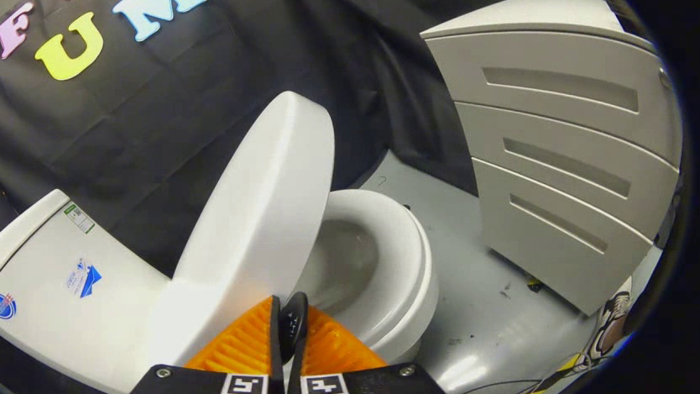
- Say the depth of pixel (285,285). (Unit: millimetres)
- Estimated at 128 millimetres.
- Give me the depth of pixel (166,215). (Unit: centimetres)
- It's about 85.6 centimetres away.
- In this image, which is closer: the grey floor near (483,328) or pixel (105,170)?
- It's the grey floor near (483,328).
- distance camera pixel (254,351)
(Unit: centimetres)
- Roughly 8.4 centimetres from the viewpoint.
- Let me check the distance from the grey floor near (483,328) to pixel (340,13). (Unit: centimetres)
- My estimate is 123.2 centimetres.
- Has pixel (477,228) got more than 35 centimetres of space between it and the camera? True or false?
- true
